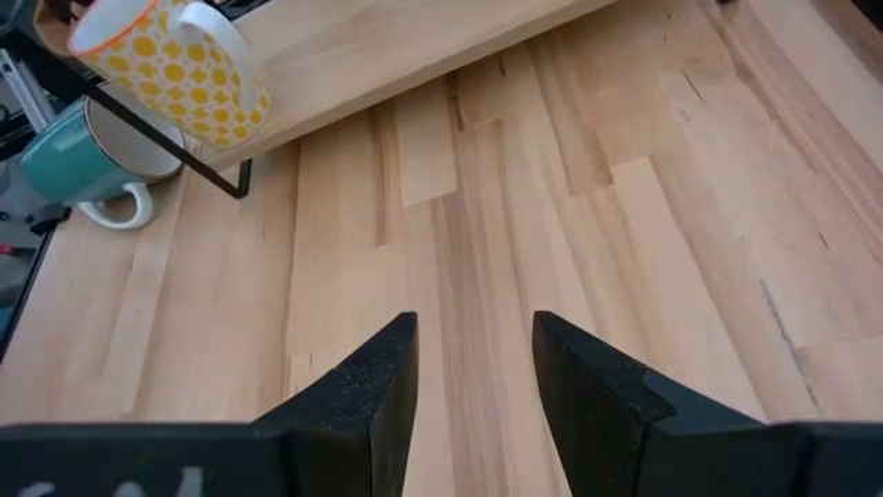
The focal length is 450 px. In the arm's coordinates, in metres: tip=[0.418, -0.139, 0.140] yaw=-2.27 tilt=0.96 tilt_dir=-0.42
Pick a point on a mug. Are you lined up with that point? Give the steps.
Mug: pixel (90, 160)
Going straight down, the gripper lands at: (561, 426)
Gap right in the image ≈ -0.368 m
Gap up in the image ≈ 0.230 m
Image right, in the arm's axes = (cos(yaw), sin(yaw)) = (cos(-2.27), sin(-2.27)) = (-0.644, -0.765)
Image up, in the arm's axes = (-sin(yaw), cos(yaw)) = (0.765, -0.644)
Move = gap right × image right + gap up × image up = -0.368 × (-0.644, -0.765) + 0.230 × (0.765, -0.644) = (0.413, 0.133) m
Target = tip + move = (0.418, -0.139) + (0.413, 0.133) = (0.831, -0.006) m
Length of the move = √(0.413² + 0.133²) = 0.434 m
Lined up (within 0.02 m)? 0.434 ≥ 0.02, so no
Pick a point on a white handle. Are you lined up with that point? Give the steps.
White handle: pixel (135, 188)
Going straight down, the gripper lands at: (561, 426)
Gap right in the image ≈ -0.357 m
Gap up in the image ≈ 0.225 m
Image right, in the arm's axes = (cos(yaw), sin(yaw)) = (cos(-2.27), sin(-2.27)) = (-0.644, -0.765)
Image up, in the arm's axes = (-sin(yaw), cos(yaw)) = (0.765, -0.644)
Move = gap right × image right + gap up × image up = -0.357 × (-0.644, -0.765) + 0.225 × (0.765, -0.644) = (0.402, 0.128) m
Target = tip + move = (0.418, -0.139) + (0.402, 0.128) = (0.820, -0.011) m
Length of the move = √(0.402² + 0.128²) = 0.422 m
Lined up (within 0.02 m)? 0.422 ≥ 0.02, so no
